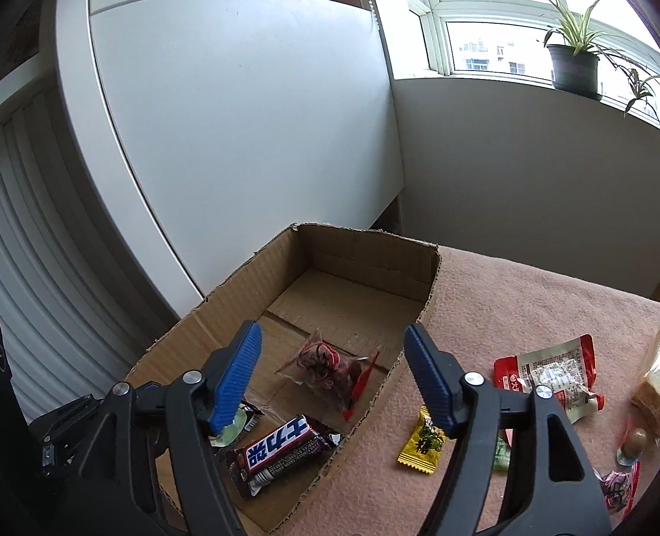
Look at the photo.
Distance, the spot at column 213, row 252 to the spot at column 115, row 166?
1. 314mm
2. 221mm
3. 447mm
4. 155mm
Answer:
4. 155mm
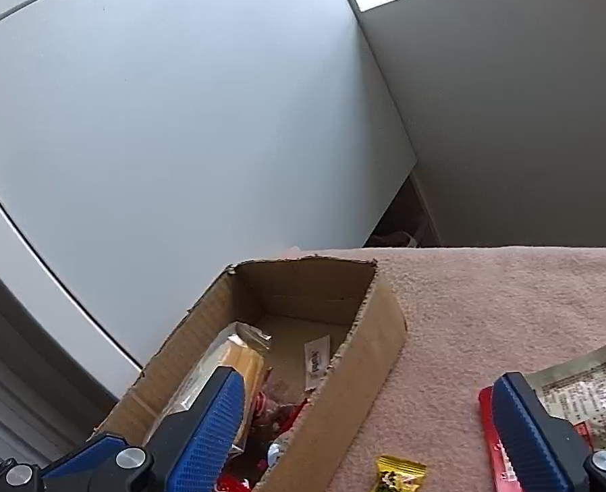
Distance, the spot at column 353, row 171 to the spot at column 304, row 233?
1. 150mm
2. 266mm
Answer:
1. 150mm
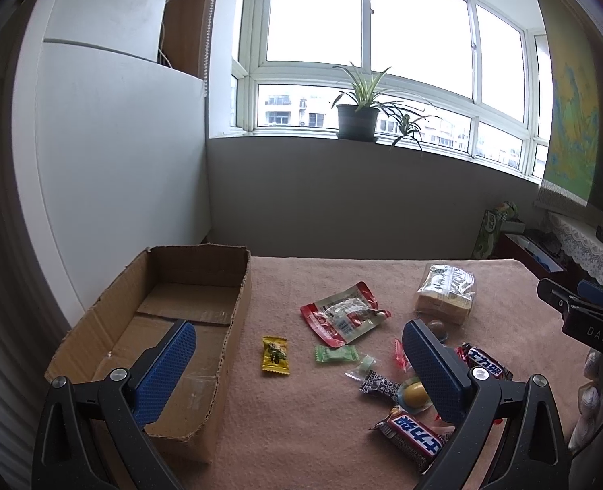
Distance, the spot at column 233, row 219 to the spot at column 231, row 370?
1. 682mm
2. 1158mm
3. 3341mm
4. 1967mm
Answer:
1. 682mm
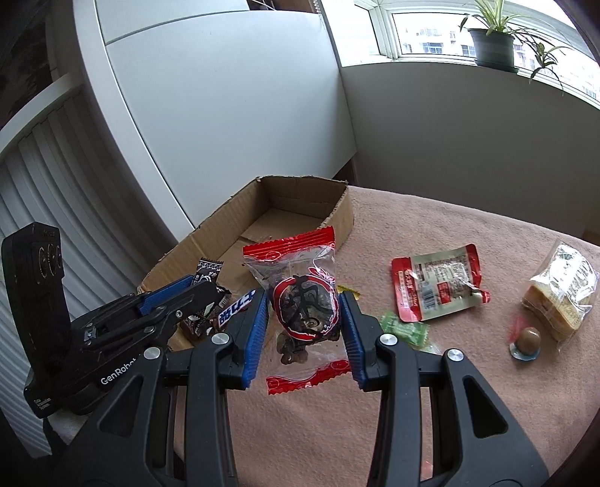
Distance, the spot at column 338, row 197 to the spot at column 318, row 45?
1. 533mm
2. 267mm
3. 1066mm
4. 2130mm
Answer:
1. 533mm
